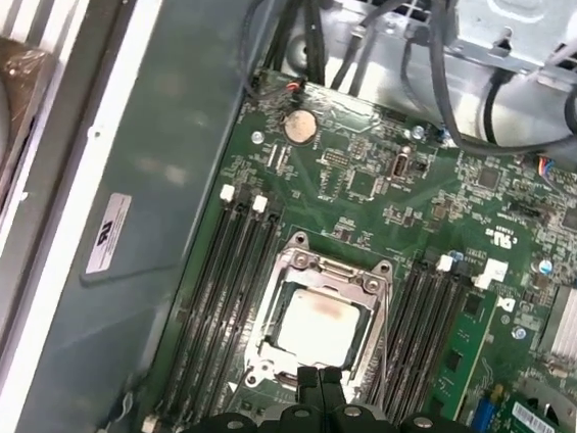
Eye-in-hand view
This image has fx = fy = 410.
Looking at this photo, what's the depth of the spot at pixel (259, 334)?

25.2 centimeters

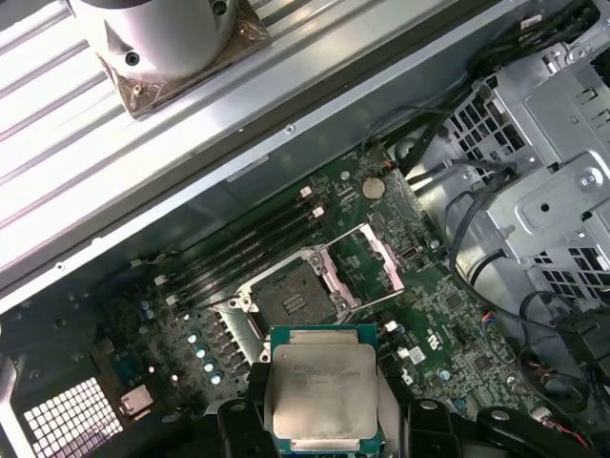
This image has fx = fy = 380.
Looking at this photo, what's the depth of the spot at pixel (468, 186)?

35.5 centimeters

